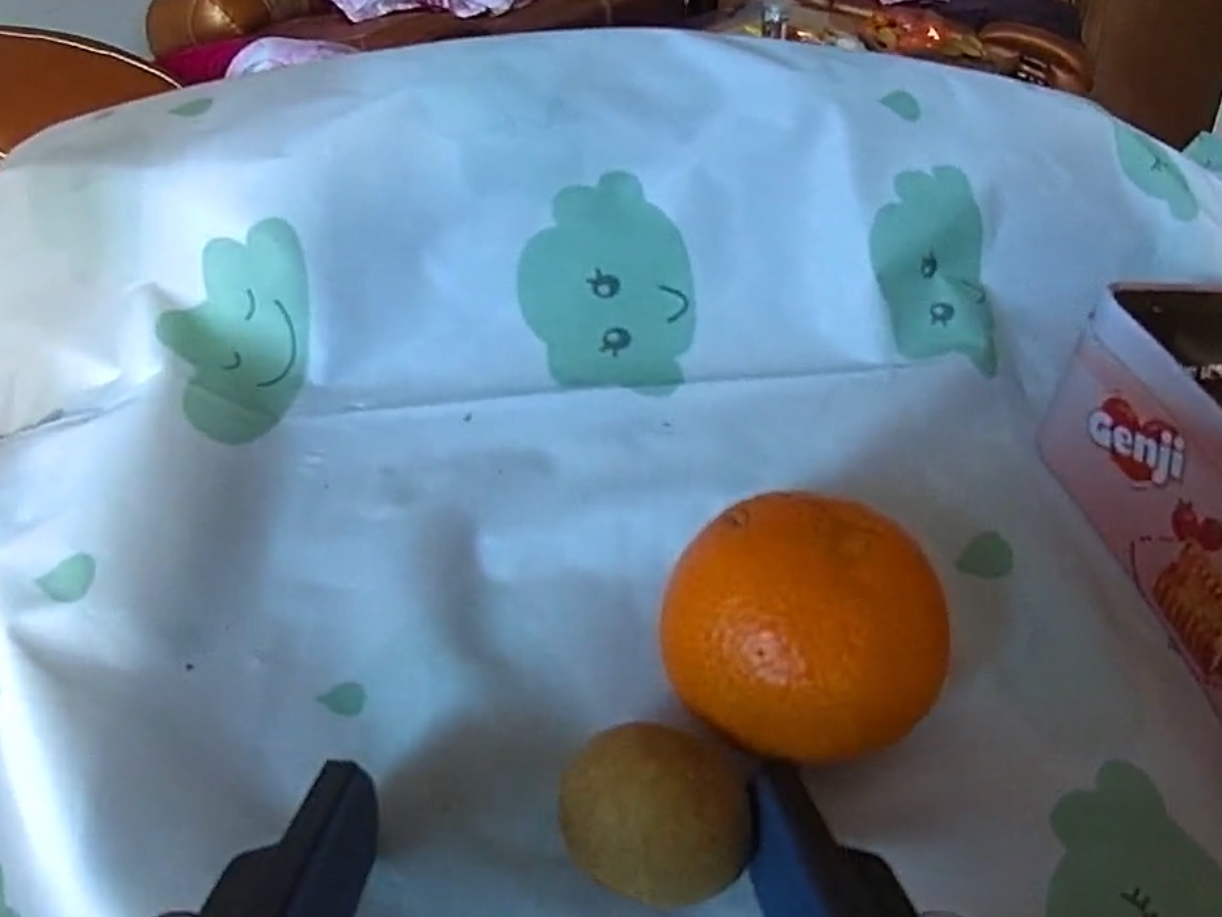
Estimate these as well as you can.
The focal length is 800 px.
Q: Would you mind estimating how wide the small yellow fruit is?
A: ~2.8 cm
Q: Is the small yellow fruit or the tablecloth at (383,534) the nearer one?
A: The small yellow fruit
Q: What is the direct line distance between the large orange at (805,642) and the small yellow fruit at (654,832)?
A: ~3.3 cm
